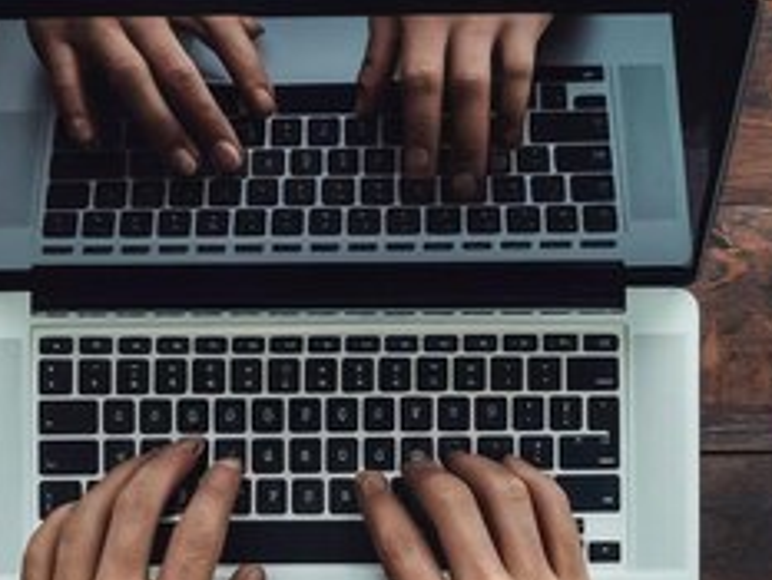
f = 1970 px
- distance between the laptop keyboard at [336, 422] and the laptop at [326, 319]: 48 millimetres
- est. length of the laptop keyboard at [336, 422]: 269 millimetres
